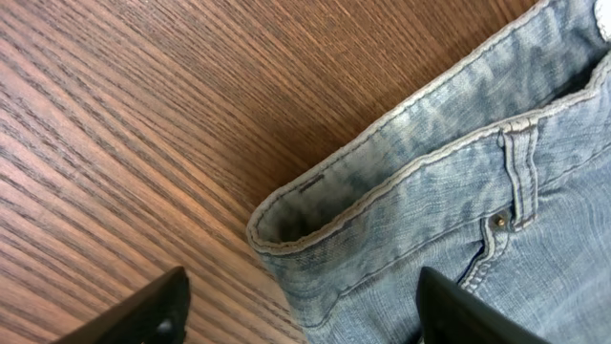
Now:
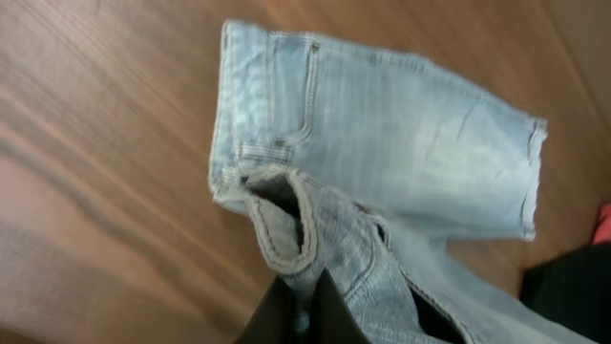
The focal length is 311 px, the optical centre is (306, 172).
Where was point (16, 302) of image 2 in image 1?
out of view
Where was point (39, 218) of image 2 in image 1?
out of view
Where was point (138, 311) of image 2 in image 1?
out of view
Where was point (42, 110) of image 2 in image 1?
out of view
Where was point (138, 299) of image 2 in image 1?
out of view
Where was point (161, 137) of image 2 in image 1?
[187, 261]
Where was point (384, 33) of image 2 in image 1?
out of view
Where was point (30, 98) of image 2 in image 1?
out of view
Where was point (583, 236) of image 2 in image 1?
out of view
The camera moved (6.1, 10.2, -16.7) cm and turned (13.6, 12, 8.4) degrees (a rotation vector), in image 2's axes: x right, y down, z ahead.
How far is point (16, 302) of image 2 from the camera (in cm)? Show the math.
In image 1: out of view, so can't triangulate
Estimated depth ≈ 23.1 cm
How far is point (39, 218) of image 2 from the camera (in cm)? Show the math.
In image 1: out of view, so can't triangulate
Estimated depth ≈ 23.4 cm
